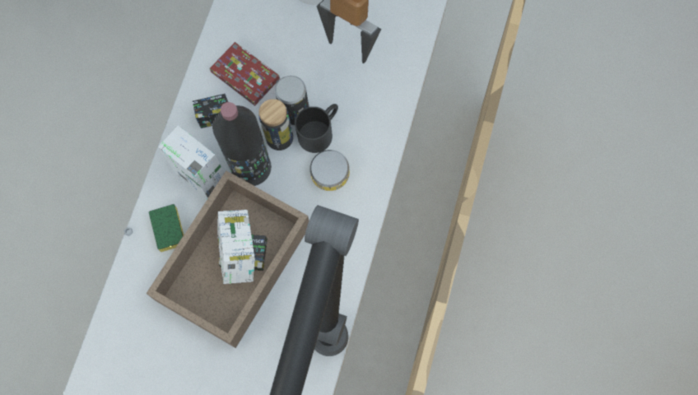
(1) How far back from the lens is the jar at pixel (276, 124) in metres?
Solution: about 1.75 meters
(2) Find the depth of the box at pixel (208, 109). Report lengths in metres.
Solution: about 1.86 meters
(3) From this vantage point, how far off is the sponge at pixel (166, 227) in metres?
Solution: about 1.81 meters
(4) Of the point at (243, 62) and the point at (409, 160), which has the smaller depth?
Solution: the point at (243, 62)
(5) How far do you reckon the point at (27, 336) is from the box at pixel (208, 109) in metres?
Solution: about 1.12 meters
(6) depth of the point at (27, 336)
Report lengths in metres.
Solution: about 2.55 meters
(7) How far apart, point to point, are the point at (409, 160) and the sponge at pixel (166, 227) in metres?
Solution: about 1.06 meters
